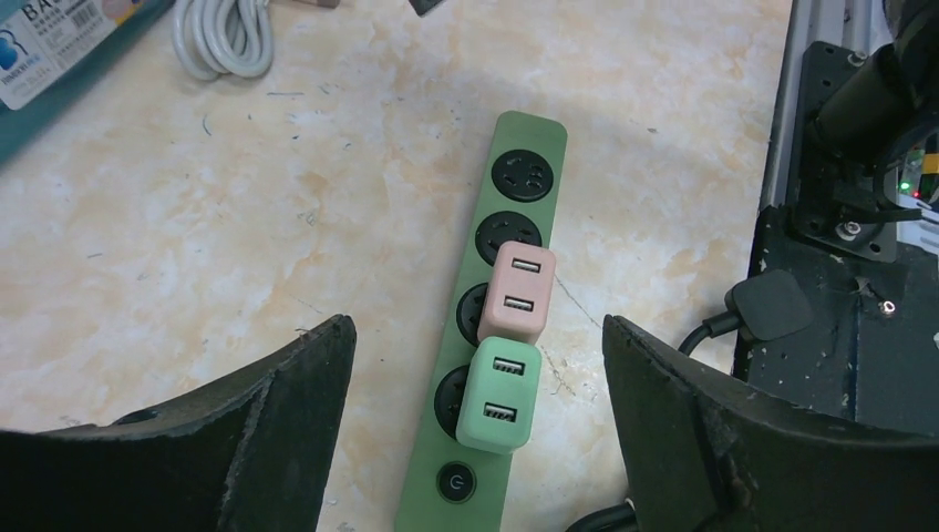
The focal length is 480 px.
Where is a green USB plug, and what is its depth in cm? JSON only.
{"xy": [497, 410], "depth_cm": 18.1}
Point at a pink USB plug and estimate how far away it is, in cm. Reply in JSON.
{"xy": [513, 320], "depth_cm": 19.5}
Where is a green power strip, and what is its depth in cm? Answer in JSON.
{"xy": [457, 476], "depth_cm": 21.1}
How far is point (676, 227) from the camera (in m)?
0.314
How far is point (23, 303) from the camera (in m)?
0.252
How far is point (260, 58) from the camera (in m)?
0.325
